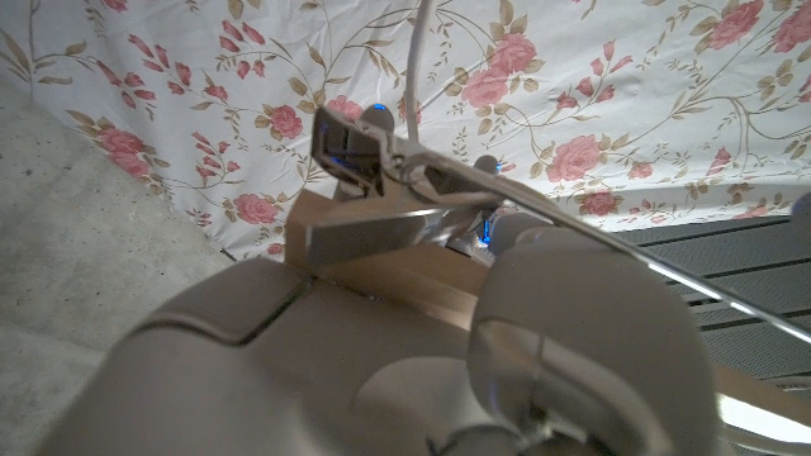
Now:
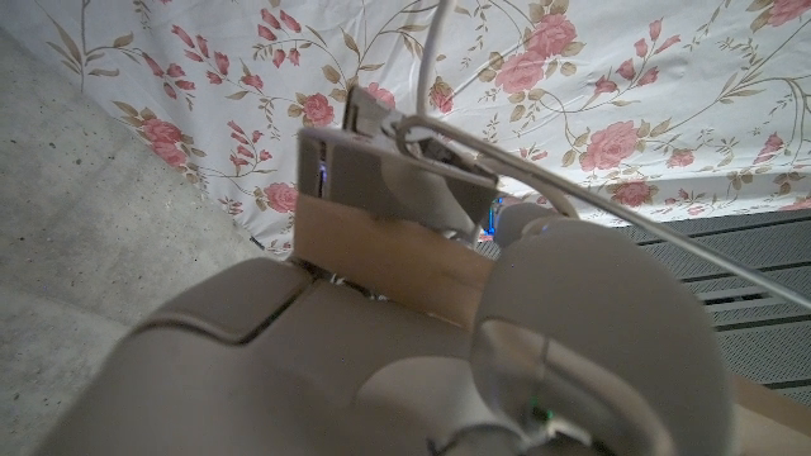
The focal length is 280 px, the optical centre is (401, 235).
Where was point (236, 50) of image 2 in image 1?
[198, 60]
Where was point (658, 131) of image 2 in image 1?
[618, 144]
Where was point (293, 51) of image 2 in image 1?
[257, 63]
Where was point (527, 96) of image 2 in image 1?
[493, 111]
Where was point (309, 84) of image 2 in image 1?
[276, 95]
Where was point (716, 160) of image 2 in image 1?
[673, 172]
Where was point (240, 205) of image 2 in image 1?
[208, 217]
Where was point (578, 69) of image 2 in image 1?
[540, 85]
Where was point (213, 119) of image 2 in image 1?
[176, 130]
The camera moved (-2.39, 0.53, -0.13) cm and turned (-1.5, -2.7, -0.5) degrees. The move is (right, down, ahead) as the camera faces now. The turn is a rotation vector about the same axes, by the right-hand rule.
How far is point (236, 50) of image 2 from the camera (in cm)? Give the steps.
Same point in image 1: (198, 60)
Lens distortion: small, but non-square pixels can throw off triangulation
Estimated depth ≈ 34.7 cm
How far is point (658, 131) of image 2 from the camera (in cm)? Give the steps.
Same point in image 1: (618, 144)
Lens distortion: small
Without the rotation = (618, 144) rotated by (1.5, 2.7, 0.5) degrees = (643, 134)
Disparity in x = 643 − 658 = -15 px
Pixels from centre = 643 − 401 = 242 px
Depth = (focal length × move right − pixels from centre × move ahead) ÷ disparity = (280 × (-2.39) − 242 × (-0.13)) ÷ (-15) = (-669.2 − (-31.46)) ÷ (-15) = -637.74 ÷ (-15) = 42.5 cm
